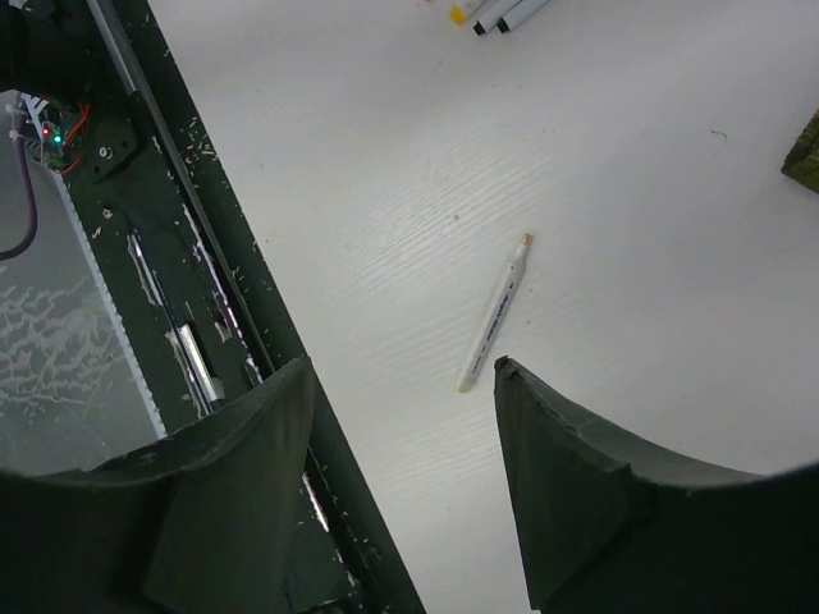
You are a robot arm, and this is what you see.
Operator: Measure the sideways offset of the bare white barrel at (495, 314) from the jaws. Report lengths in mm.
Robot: Roughly 58 mm right for the bare white barrel at (495, 314).
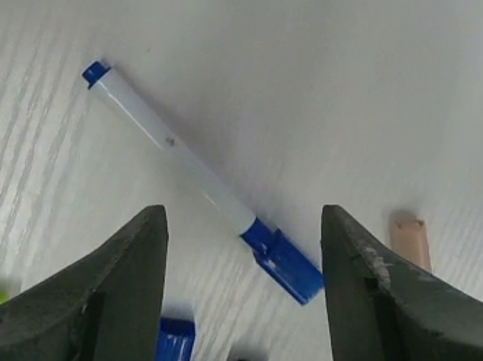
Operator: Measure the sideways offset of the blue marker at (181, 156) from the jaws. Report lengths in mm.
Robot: Roughly 20 mm left for the blue marker at (181, 156).
